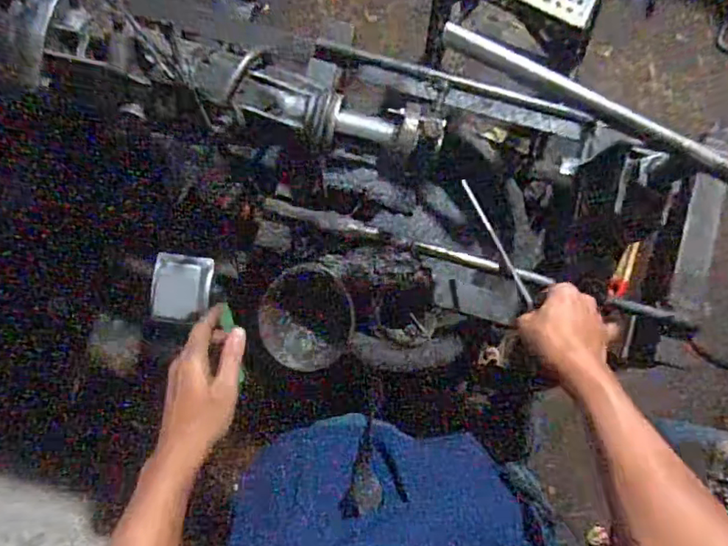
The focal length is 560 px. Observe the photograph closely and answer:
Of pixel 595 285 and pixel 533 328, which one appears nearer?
pixel 533 328

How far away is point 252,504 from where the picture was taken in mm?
445

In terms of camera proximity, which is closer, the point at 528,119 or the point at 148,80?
the point at 148,80

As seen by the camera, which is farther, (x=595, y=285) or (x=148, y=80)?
(x=595, y=285)

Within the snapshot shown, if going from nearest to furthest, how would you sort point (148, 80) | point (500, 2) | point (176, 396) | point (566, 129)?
point (176, 396) → point (148, 80) → point (566, 129) → point (500, 2)

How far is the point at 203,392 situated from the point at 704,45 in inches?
54.14

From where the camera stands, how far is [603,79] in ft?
4.72

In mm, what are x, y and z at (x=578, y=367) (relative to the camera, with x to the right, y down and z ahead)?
(178, 79, 467)

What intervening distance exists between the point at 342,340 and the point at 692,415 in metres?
0.42

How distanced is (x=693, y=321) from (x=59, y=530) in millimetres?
1073

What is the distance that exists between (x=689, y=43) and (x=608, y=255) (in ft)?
2.96

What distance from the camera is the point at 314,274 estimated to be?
683 millimetres

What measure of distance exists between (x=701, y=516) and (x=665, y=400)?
0.34m

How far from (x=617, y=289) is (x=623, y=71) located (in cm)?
94.8

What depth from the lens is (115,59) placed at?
0.58 meters

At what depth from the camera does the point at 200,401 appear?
0.50 metres

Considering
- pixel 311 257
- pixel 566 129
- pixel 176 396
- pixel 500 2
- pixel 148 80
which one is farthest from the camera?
pixel 500 2

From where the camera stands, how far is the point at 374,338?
0.67 m

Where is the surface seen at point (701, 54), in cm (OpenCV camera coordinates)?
(78.7, -51.1, 131.1)

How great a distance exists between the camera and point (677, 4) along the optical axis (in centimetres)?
127.9

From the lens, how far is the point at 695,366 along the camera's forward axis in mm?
652

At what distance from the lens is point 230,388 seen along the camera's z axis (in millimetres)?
512

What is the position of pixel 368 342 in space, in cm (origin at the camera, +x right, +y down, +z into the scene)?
(0.5, 8.3, 67.3)
